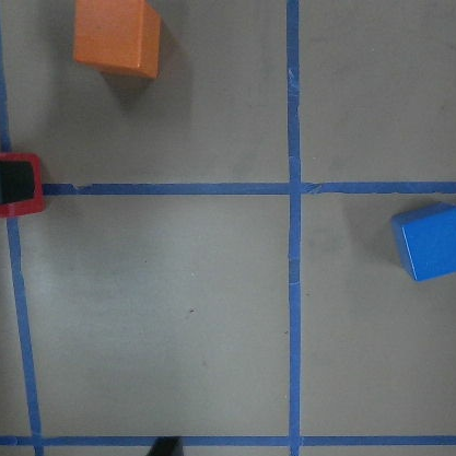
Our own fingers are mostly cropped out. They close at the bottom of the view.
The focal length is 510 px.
1. Along the direction of approach, how far does the blue block lie ahead of the tips? No need to be exact.
10 inches
2. sideways and vertical correction to aim the gripper at the blue block? No need to be exact.
Right by 4 inches and up by 2 inches
